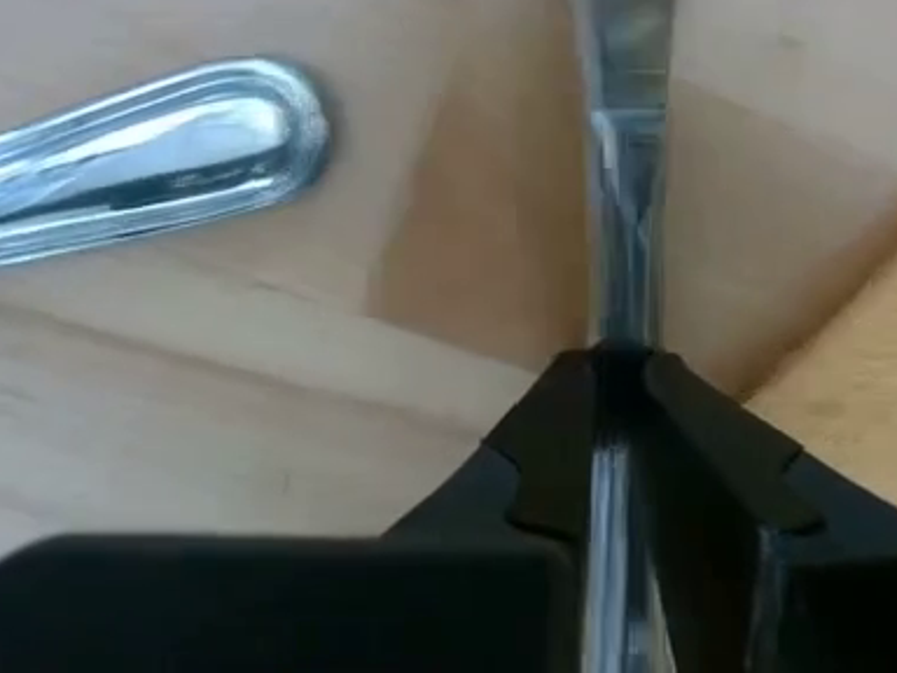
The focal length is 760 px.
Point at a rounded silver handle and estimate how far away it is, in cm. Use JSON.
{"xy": [75, 183], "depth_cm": 10.1}
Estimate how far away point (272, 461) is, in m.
0.114
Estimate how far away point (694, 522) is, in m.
0.074
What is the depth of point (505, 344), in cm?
11.2
